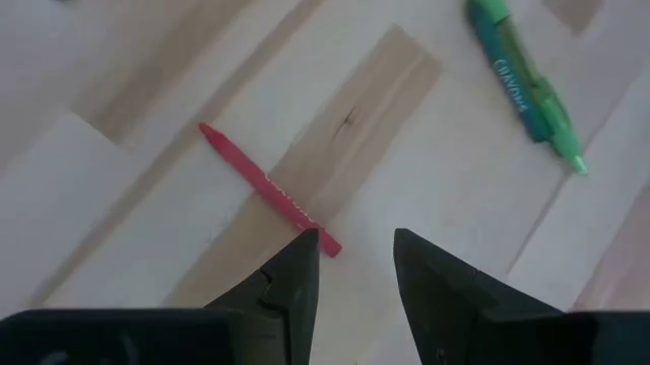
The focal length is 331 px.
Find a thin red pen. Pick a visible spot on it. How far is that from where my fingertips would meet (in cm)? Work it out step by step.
Where the fingertips would meet: pixel (358, 242), depth: about 10.9 cm
Thin red pen: pixel (268, 189), depth: about 15.7 cm
Ahead = object depth - fingertip depth = 15.7 - 10.9 = 4.8 cm
Right of the fingertips: about -3.8 cm
Down from the fingertips: about -1.7 cm
Total distance = sqrt(ahead^2 + right^2 + down^2) = sqrt(4.8^2 + (-3.8)^2 + (-1.7)^2) = 6.4 cm
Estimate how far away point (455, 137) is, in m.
0.178
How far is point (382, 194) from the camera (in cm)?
16.8
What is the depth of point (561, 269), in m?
0.184
